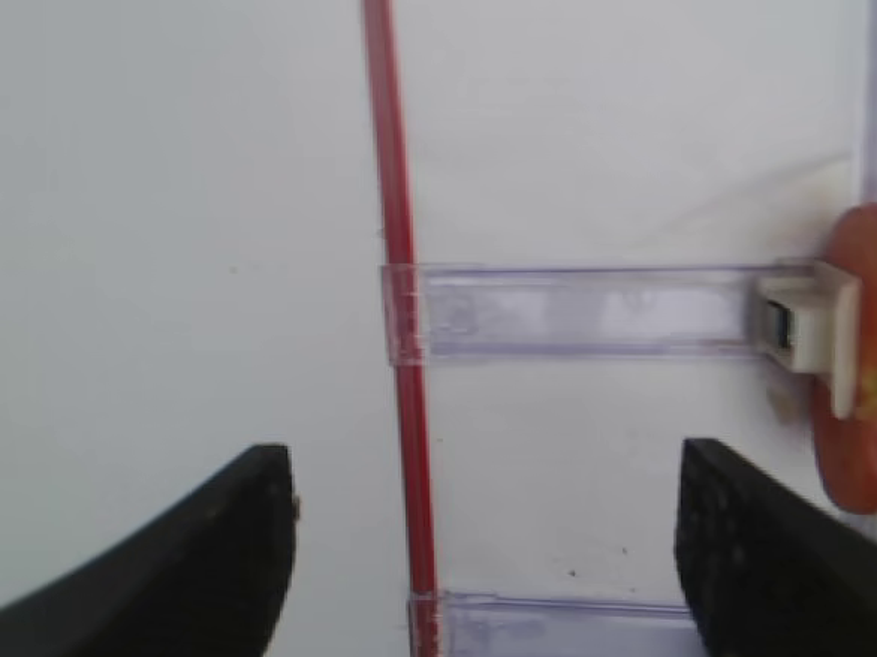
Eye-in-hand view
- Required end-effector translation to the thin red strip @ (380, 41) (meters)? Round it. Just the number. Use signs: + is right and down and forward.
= -0.03, -0.07, +0.17
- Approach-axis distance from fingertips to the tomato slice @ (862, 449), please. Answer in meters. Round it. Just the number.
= 0.09
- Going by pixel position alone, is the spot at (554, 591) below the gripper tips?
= yes
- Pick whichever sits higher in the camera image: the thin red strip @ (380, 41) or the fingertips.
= the thin red strip @ (380, 41)
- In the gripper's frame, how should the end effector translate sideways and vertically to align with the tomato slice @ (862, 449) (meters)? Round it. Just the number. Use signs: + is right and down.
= +0.11, +0.04
